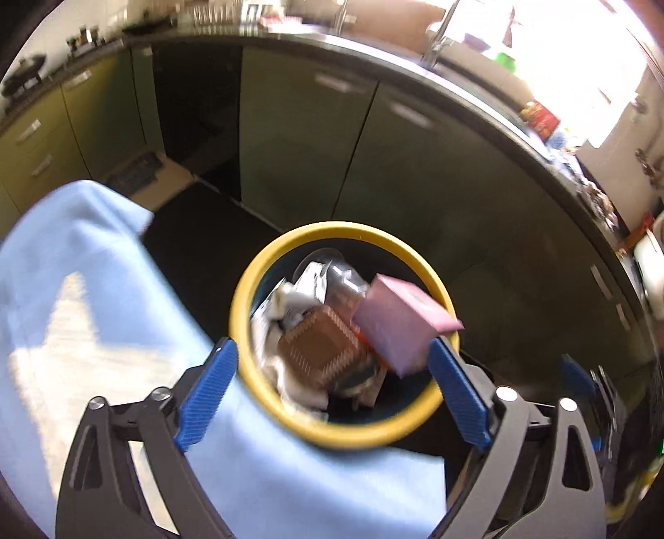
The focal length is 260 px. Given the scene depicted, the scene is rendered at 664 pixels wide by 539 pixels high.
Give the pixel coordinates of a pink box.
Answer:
(394, 324)

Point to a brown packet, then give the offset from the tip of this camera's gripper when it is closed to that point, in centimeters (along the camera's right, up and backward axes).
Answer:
(324, 348), offset (-0.4, -3.5, -10.0)

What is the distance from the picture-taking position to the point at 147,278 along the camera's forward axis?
18.4 cm

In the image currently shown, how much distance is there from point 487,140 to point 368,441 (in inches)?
20.45

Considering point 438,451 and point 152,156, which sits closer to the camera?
point 438,451

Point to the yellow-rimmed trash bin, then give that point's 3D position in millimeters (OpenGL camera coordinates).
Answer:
(266, 398), at (-53, -106, -193)

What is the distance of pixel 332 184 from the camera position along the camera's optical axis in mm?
694

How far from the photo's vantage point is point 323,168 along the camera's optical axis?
66.8 centimetres

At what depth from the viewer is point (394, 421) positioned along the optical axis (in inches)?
8.25

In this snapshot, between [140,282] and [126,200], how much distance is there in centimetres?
15.6

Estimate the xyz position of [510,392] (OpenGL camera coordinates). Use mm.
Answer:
(60, -39, -62)

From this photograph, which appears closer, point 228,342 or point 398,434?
point 228,342

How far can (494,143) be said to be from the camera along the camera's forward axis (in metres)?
0.368

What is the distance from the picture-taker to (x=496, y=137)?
14.05 inches

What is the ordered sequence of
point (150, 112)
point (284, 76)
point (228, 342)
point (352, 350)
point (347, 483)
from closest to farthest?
point (228, 342)
point (347, 483)
point (352, 350)
point (284, 76)
point (150, 112)

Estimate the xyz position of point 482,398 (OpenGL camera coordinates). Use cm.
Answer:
(4.9, -4.0, -6.4)

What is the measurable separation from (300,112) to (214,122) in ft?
1.314

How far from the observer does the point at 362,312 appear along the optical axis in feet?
0.849

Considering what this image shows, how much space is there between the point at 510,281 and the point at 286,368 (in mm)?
631

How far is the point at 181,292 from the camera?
0.845 metres
